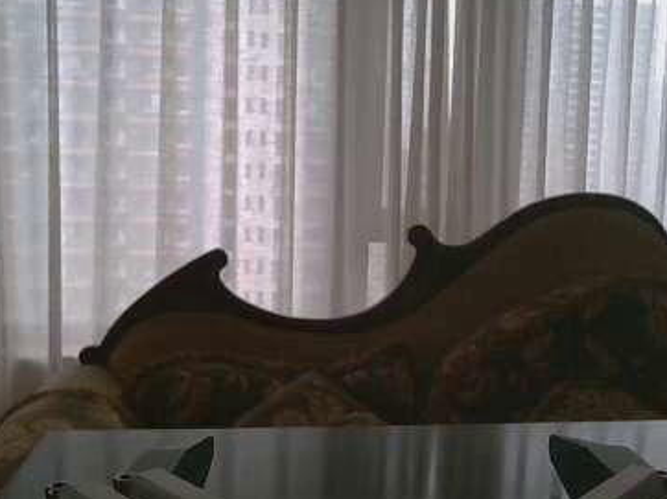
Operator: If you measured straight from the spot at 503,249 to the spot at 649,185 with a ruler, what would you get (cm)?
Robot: 105.5 cm.
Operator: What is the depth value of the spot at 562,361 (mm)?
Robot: 1756 mm.
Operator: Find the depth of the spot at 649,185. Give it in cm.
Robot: 273.7 cm.
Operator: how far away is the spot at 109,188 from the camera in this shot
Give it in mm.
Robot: 2410 mm.
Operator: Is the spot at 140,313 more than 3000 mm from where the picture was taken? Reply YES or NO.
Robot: NO.
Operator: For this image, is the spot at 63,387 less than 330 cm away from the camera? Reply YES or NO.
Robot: YES.
